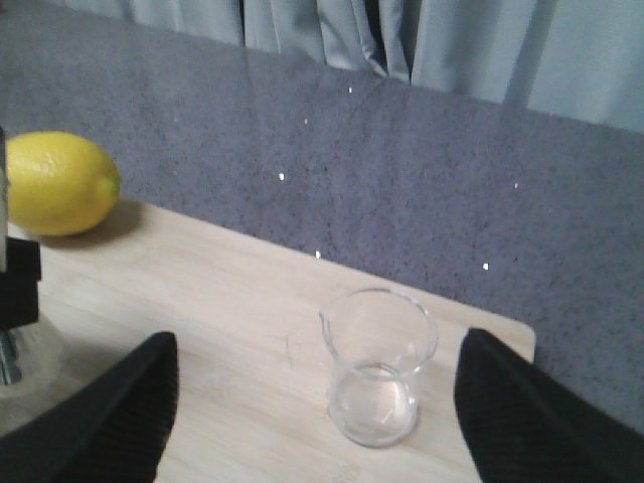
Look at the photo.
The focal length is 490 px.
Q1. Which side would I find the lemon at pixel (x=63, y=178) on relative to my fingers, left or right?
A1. Hmm, left.

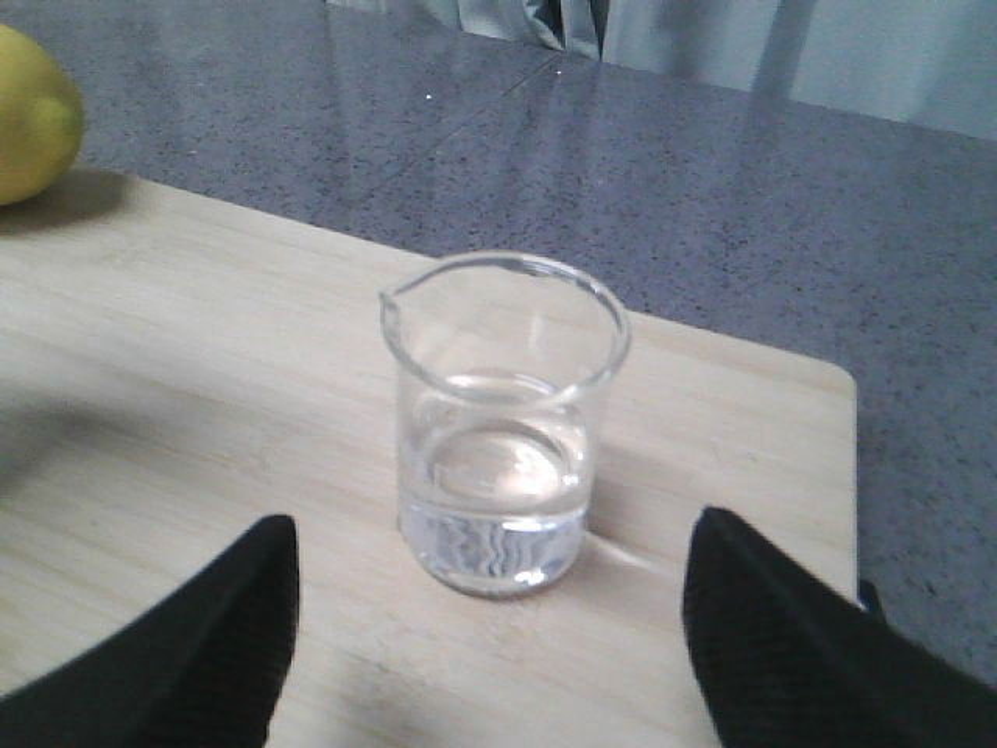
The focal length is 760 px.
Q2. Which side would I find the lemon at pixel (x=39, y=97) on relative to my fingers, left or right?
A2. Hmm, left.

